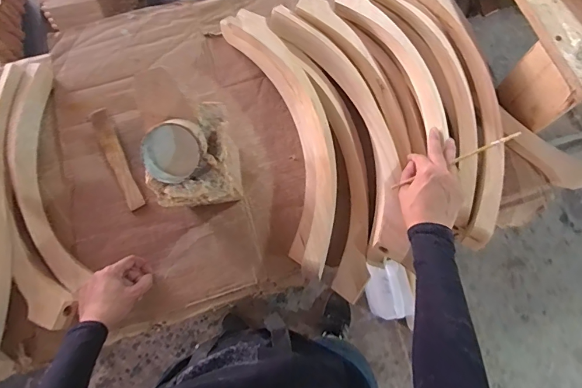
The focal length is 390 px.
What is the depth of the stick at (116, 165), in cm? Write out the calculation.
Opposite edges: (96, 110), (137, 210)
Physical size ≈ 21.0 cm
Size in the image = √((137 - 96)² + (210 - 110)²) = 108 px
Distance from the camera = focal length · physical size / size in the image = 390 · 21.0 / 108 = 75.8 cm
